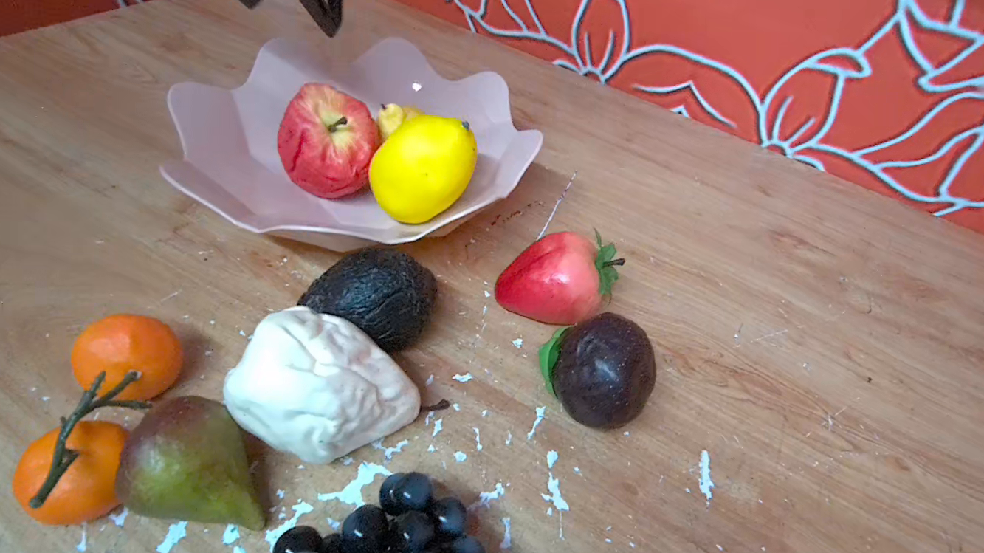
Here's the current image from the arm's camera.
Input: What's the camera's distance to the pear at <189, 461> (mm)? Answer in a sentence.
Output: Along the camera's viewing axis, the pear at <189, 461> is 210 millimetres out.
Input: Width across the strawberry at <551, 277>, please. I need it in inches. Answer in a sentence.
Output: A gripper closing on the strawberry at <551, 277> needs an opening of about 2.8 inches.
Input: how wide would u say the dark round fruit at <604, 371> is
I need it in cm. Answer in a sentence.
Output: The estimated width of the dark round fruit at <604, 371> is 5.9 centimetres.
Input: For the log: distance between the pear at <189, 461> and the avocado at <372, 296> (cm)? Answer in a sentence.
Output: The straight-line distance between the pear at <189, 461> and the avocado at <372, 296> is 11.0 centimetres.
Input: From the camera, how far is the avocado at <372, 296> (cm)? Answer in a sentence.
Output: Measured from the camera, the avocado at <372, 296> is 27.7 centimetres away.
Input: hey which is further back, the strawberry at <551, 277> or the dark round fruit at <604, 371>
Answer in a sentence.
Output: Between the strawberry at <551, 277> and the dark round fruit at <604, 371>, the one lying at greater depth is the strawberry.
